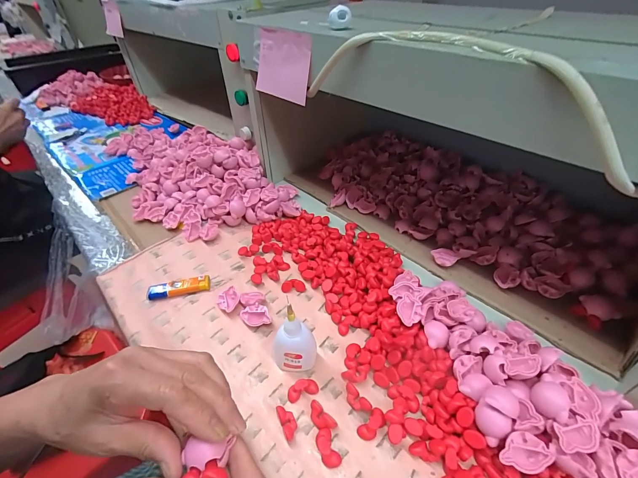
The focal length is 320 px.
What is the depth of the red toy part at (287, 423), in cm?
30.2
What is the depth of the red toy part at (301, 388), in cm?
32.3
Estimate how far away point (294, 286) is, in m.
0.416
